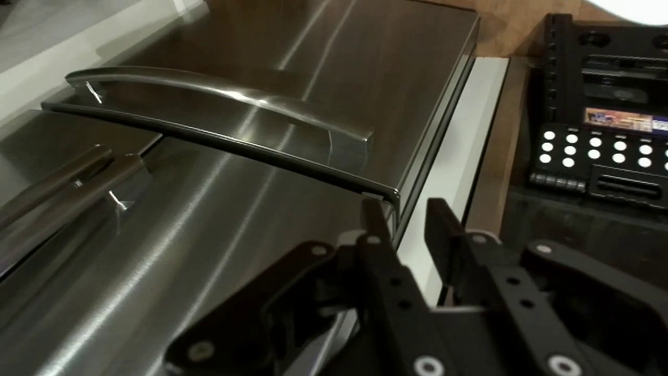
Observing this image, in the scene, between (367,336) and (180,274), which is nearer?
(367,336)

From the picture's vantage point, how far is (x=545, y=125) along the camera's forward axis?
70.8 cm

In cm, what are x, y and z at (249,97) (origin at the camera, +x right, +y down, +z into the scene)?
(-14.2, -14.9, 62.9)

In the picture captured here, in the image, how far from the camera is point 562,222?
62.5 centimetres

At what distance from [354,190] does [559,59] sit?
0.590m

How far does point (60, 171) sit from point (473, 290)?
2.033ft

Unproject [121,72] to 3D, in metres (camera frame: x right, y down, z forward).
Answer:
(-0.407, -0.221, 0.729)

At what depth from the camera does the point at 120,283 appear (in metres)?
0.487

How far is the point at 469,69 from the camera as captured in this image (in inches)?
39.70

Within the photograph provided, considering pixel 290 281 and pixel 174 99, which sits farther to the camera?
pixel 174 99

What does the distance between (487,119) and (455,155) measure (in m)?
0.147

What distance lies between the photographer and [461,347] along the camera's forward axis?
0.275 ft

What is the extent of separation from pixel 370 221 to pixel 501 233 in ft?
1.818

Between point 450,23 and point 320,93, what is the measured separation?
0.432m

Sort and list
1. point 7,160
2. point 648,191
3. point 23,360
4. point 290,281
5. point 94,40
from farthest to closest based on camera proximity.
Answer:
point 94,40 > point 7,160 > point 648,191 > point 23,360 > point 290,281

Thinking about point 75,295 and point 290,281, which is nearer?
point 290,281

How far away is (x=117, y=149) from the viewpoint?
0.648 m

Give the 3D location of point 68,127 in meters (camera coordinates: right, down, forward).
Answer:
(-0.506, -0.117, 0.726)

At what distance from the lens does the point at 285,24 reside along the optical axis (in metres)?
1.074

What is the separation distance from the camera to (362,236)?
13.1 cm

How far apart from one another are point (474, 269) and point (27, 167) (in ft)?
2.593

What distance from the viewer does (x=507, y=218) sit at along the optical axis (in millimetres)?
652

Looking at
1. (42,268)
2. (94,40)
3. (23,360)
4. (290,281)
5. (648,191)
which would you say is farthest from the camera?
(94,40)
